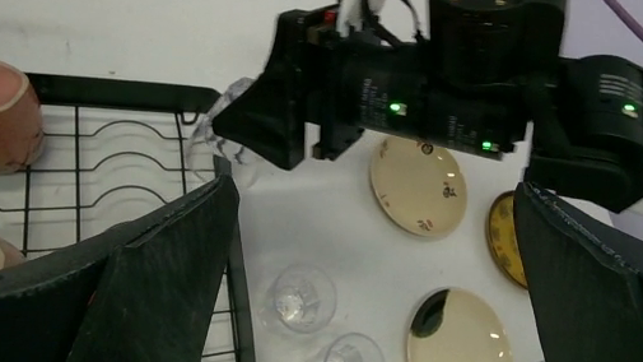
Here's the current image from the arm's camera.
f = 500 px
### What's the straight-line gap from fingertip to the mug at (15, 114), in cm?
35.4 cm.

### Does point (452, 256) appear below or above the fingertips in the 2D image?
Below.

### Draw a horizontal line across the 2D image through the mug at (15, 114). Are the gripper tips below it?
Yes.

